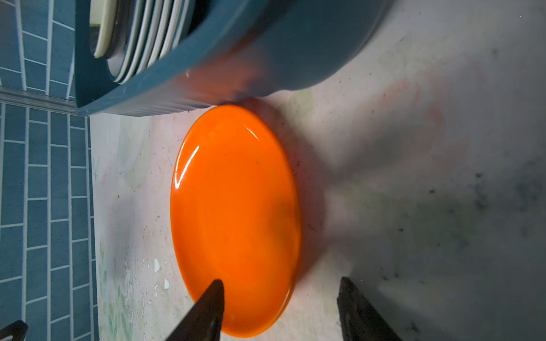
Input: Depth of the plain glossy orange round plate near (236, 207) from the viewer?
[A] 14.2 centimetres [B] 26.0 centimetres [C] 47.8 centimetres [D] 7.7 centimetres
Output: [A] 14.2 centimetres
Input: Give me the depth of the surface at (403, 61).
[A] 16.8 centimetres [B] 2.1 centimetres [C] 4.2 centimetres [D] 8.4 centimetres
Output: [D] 8.4 centimetres
Input: depth from camera for the surface at (169, 189)
[A] 23.8 centimetres [B] 8.2 centimetres [C] 40.6 centimetres [D] 14.0 centimetres
Output: [A] 23.8 centimetres
